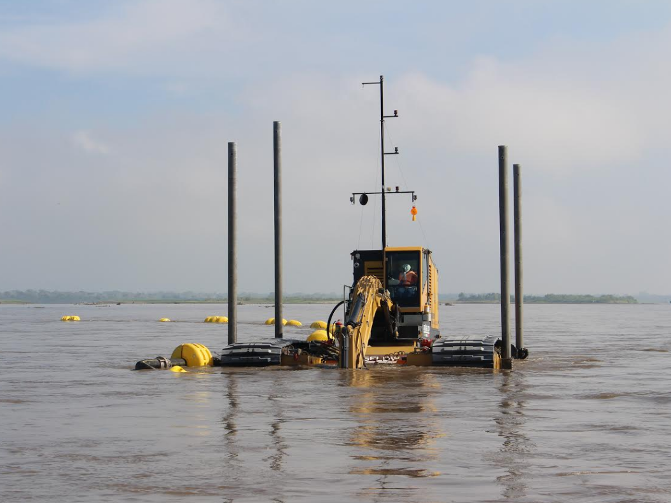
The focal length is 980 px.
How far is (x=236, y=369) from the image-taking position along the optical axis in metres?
27.2

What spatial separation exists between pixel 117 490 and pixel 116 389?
1204cm

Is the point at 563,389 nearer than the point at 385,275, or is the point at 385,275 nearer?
the point at 563,389

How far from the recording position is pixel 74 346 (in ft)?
140

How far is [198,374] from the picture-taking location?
25.9 m

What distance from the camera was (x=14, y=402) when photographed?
19398 mm

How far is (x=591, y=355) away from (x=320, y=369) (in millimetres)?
13701

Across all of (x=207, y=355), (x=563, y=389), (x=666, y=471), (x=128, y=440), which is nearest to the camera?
(x=666, y=471)

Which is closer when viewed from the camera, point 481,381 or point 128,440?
point 128,440

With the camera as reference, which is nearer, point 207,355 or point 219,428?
point 219,428

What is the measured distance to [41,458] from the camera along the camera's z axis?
1251cm

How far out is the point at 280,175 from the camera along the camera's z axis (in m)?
35.1

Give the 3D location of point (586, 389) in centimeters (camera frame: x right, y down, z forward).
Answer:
(564, 311, 2218)

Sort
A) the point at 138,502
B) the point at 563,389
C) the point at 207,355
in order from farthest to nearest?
the point at 207,355 → the point at 563,389 → the point at 138,502

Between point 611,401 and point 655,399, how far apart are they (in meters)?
1.27

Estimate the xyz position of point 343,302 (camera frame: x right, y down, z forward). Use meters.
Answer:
(0.22, 1.45, 27.97)

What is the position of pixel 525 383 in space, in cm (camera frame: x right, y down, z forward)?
(449, 313, 2332)

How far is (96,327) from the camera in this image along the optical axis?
7073cm

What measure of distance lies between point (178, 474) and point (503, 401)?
9373 millimetres

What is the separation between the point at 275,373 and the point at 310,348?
3.21 m

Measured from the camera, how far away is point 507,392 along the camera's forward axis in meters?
21.0

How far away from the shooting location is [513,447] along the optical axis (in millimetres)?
13261

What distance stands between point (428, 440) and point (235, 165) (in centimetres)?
2019
